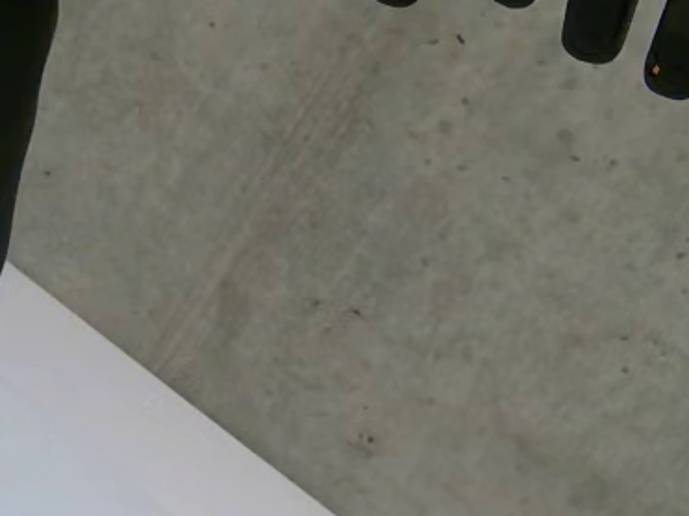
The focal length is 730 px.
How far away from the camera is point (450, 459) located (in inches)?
25.63

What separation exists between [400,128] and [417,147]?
0.91 inches

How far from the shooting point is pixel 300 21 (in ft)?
2.245

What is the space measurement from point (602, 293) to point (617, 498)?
6.97 inches

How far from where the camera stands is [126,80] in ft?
2.392

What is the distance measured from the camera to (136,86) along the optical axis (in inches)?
28.61

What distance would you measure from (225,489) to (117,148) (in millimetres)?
350

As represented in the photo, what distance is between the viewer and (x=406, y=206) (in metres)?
0.660

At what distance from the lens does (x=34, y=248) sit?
2.481 feet

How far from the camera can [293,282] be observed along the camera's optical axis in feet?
2.256

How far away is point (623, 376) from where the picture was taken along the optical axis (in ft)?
2.014

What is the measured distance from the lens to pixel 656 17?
0.604 meters

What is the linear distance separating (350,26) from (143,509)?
445 millimetres

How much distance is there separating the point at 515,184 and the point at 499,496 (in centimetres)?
27.7

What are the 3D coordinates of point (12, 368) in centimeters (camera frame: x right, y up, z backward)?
(-25.9, -8.7, -57.6)

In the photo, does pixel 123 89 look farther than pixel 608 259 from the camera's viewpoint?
Yes

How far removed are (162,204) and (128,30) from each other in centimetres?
17.7

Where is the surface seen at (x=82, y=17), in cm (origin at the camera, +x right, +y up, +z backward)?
(-26.3, 24.2, -74.1)

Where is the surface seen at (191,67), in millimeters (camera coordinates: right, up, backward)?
(-147, 184, -712)
